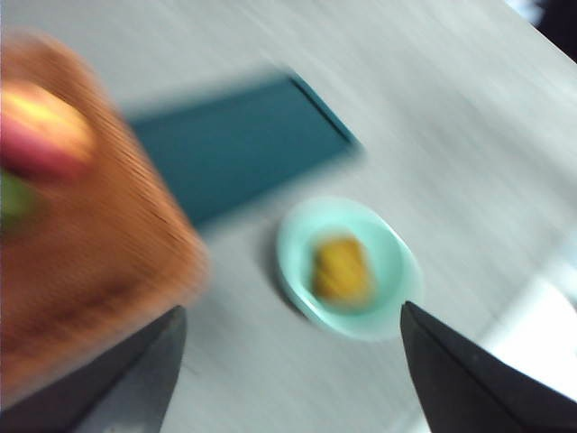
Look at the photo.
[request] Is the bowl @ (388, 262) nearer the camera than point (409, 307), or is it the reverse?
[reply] point (409, 307)
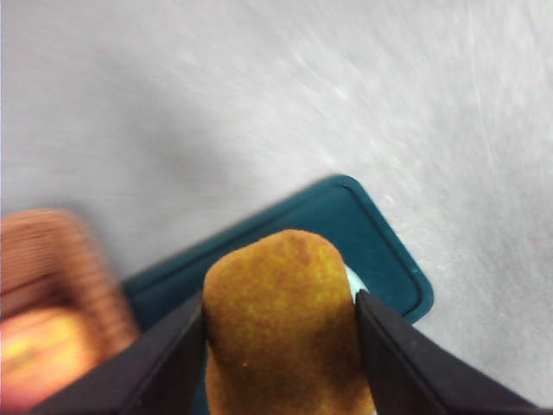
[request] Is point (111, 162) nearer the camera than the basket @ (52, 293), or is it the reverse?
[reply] the basket @ (52, 293)
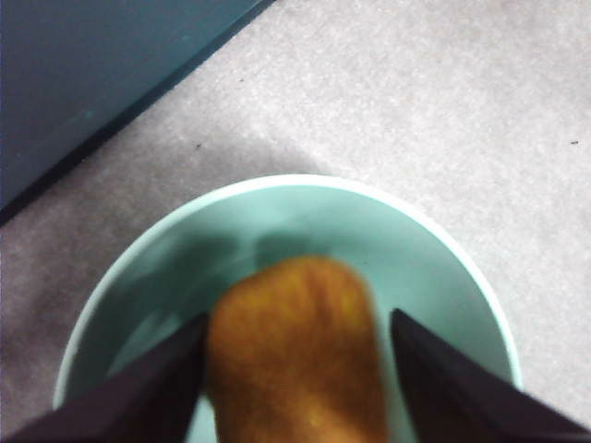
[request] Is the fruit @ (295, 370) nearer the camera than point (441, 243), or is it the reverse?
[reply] the fruit @ (295, 370)
